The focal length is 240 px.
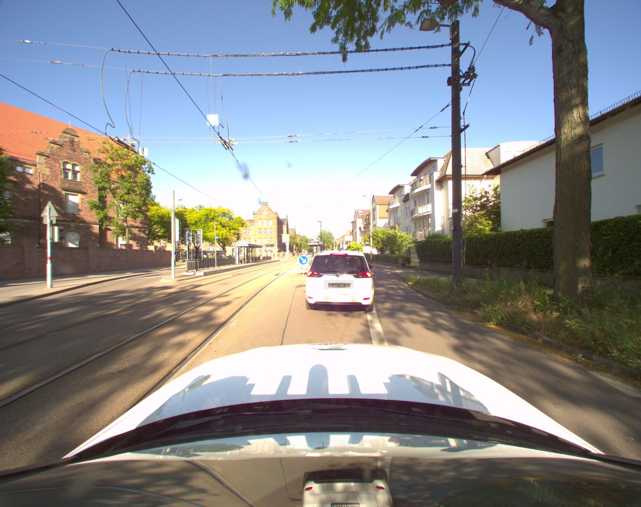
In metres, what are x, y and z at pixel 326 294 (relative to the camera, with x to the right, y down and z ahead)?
(0.03, 1.04, 5.90)

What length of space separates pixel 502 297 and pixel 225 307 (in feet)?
23.8

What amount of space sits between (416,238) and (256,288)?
935 inches

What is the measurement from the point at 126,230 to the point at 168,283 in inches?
1009

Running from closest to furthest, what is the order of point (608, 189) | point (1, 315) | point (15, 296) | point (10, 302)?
point (1, 315)
point (10, 302)
point (15, 296)
point (608, 189)

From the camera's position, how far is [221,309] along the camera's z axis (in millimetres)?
6858

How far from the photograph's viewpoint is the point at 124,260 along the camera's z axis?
24461 mm

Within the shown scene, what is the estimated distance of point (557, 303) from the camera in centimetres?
439

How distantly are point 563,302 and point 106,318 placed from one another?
396 inches

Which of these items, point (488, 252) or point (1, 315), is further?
point (488, 252)

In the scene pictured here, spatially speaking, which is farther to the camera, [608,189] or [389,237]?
[389,237]

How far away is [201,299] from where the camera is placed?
8418mm

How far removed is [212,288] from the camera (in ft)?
36.4

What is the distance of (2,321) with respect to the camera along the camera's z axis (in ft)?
19.7

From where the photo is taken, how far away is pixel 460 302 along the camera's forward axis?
20.9 feet

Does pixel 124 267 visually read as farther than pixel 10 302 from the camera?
Yes

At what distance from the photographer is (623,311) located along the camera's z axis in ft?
12.2

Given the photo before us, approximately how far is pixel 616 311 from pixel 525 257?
630 centimetres

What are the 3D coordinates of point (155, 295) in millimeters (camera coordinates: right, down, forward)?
(-6861, 1713, 9687)

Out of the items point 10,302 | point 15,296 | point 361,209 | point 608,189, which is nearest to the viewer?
point 10,302

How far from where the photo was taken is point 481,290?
6.21 metres

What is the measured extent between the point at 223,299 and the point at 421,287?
7706 millimetres

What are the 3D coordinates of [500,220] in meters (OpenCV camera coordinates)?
(12.94, -2.28, 17.70)
